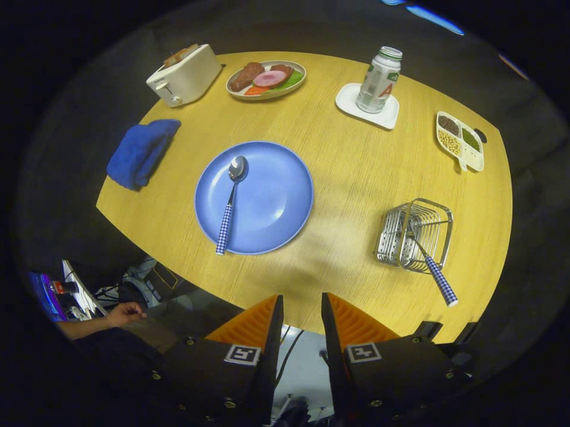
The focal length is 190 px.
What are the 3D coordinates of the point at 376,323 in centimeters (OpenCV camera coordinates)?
(5.1, 7.3, 8.6)

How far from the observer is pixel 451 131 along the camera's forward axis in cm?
29.8

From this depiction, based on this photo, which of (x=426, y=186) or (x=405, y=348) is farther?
(x=426, y=186)

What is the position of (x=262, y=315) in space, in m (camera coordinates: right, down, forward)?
(-0.016, 0.075, 0.108)

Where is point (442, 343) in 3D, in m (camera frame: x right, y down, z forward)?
(0.347, 0.340, 0.226)

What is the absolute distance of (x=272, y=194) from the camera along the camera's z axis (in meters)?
0.33

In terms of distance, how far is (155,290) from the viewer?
763 millimetres

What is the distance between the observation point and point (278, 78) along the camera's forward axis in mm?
360

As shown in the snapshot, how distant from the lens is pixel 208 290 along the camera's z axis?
0.32 meters

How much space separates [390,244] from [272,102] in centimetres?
42.0

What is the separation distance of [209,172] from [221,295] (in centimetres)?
25.5

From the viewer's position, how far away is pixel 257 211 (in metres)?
0.33

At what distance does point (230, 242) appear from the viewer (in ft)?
1.03

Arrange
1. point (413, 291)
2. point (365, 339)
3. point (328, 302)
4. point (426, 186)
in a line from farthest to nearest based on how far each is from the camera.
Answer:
point (426, 186)
point (413, 291)
point (328, 302)
point (365, 339)

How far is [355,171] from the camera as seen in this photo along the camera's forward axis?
0.33 meters

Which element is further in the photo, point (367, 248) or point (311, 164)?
point (311, 164)

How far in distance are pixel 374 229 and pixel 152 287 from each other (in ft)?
3.42

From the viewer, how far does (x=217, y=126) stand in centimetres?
38.6

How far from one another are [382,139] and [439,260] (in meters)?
0.30

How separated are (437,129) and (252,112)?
0.43 m

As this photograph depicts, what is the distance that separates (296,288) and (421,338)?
10.20 inches

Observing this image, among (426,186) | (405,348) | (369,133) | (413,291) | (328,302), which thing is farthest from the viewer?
(369,133)

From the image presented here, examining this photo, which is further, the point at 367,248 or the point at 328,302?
the point at 367,248
